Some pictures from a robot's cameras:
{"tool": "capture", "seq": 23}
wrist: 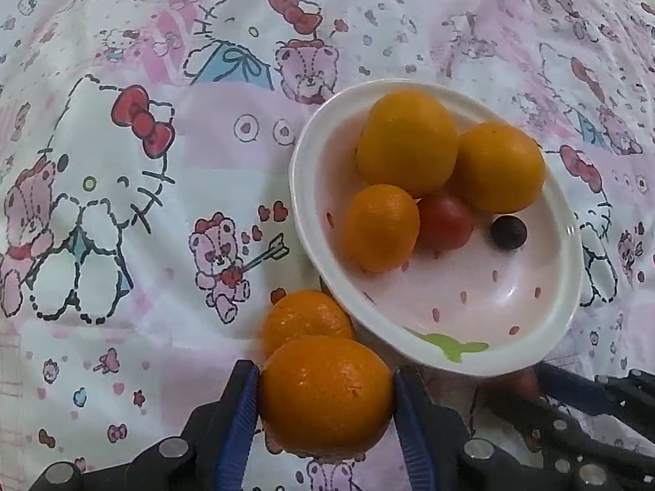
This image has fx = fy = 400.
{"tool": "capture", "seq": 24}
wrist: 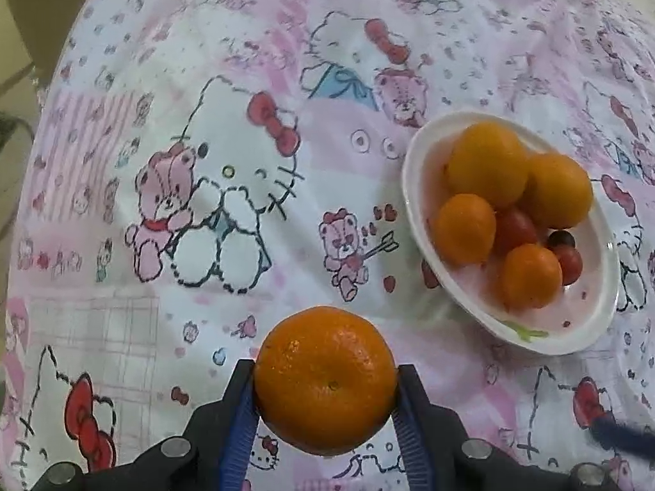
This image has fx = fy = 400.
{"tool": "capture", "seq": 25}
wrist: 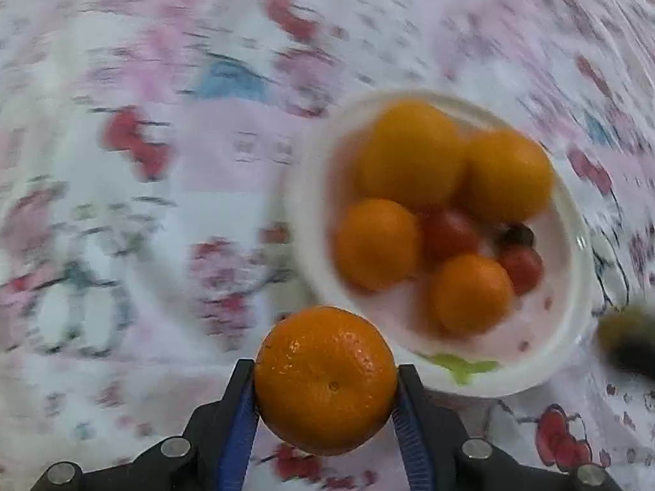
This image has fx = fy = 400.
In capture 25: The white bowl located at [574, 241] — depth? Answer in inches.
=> 8.9
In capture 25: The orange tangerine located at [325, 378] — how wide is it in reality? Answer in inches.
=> 1.6
